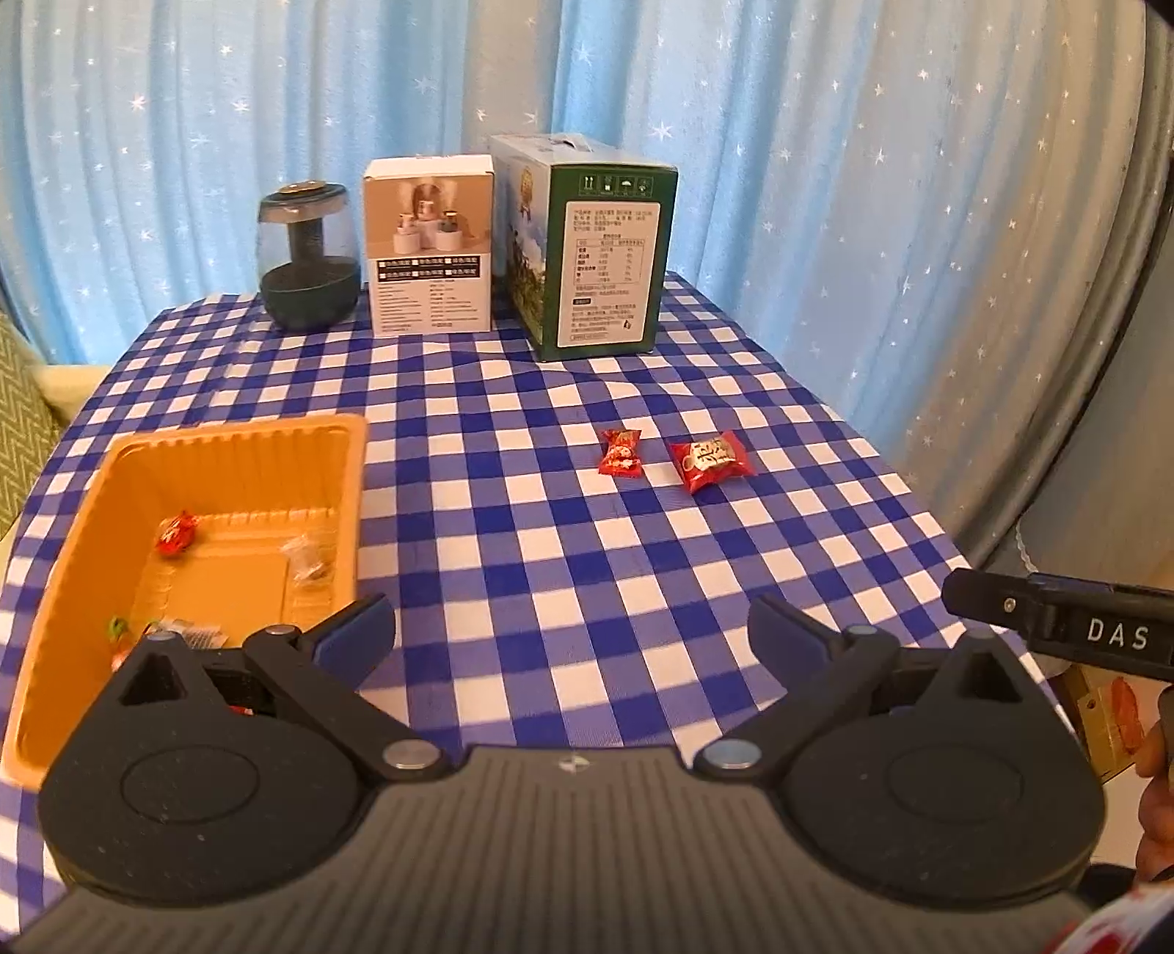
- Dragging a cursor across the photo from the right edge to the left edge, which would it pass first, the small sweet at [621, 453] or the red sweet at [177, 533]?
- the small sweet
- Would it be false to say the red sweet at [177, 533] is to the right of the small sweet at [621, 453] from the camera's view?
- yes
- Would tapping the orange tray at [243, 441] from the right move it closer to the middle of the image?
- no
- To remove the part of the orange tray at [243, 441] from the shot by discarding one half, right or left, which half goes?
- left
